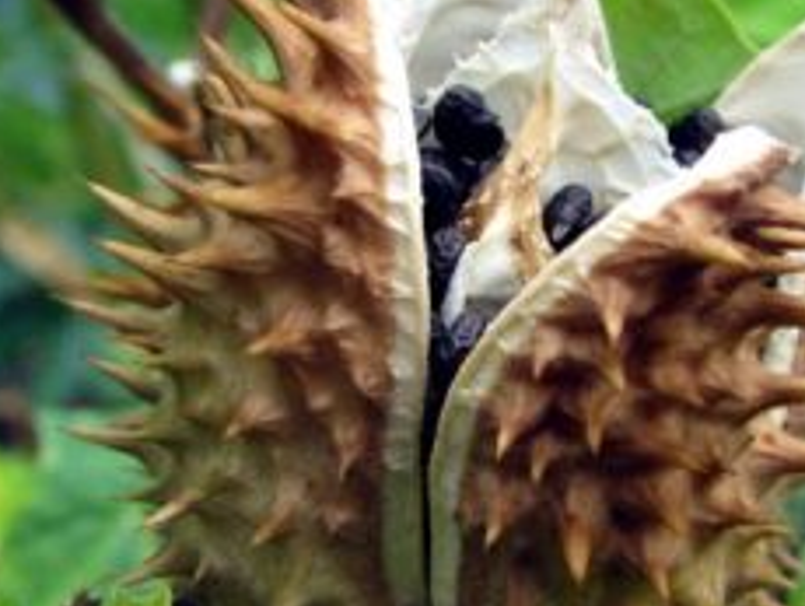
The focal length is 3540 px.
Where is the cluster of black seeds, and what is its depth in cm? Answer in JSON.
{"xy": [446, 201], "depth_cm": 18.6}
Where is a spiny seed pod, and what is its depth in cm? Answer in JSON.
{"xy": [502, 313], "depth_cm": 17.7}
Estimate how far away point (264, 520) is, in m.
0.18
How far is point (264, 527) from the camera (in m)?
0.18
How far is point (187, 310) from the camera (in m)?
0.18
